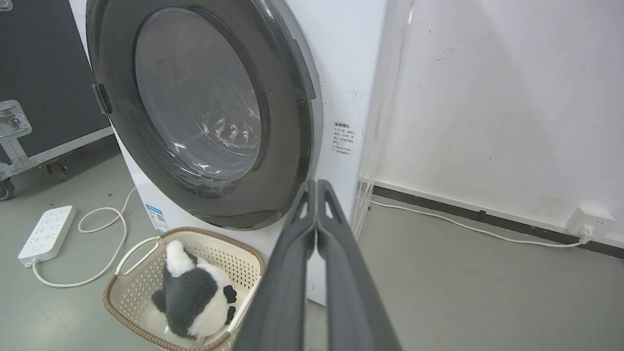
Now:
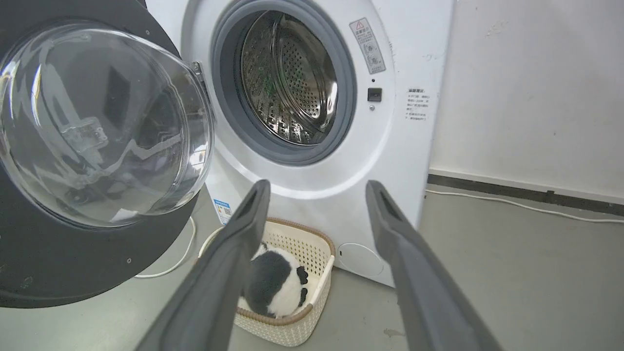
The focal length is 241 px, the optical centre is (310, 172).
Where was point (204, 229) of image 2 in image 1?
[135, 233]
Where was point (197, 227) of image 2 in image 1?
[129, 231]
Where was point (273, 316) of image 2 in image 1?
[194, 337]
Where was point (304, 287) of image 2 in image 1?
[232, 306]
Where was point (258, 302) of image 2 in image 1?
[178, 323]
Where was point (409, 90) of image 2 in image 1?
[335, 124]
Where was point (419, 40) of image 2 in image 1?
[346, 74]
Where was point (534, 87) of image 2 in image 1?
[475, 114]
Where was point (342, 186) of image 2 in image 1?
hidden
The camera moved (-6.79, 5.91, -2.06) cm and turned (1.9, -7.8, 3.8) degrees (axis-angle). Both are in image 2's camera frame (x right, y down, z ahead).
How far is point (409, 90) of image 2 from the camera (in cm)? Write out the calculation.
Match in image 1: (335, 124)
Lens distortion: small
Without the rotation = (335, 124) rotated by (-1.9, 7.8, -3.8) degrees = (365, 129)
Disparity in x = 365 - 409 = -44 px
Pixels from centre = 365 - 310 = 55 px
Depth = (focal length * move right - pixels from centre * move ahead) / disparity = (241 * (-6.79) - 55 * (-2.06)) / (-44) = (-1636.39 - (-113.3)) / (-44) = -1523.09 / (-44) = 34.6 cm
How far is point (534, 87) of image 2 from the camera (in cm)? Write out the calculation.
Match in image 1: (475, 114)
Lens distortion: too large to triangulate
Estimated depth: about 66.9 cm
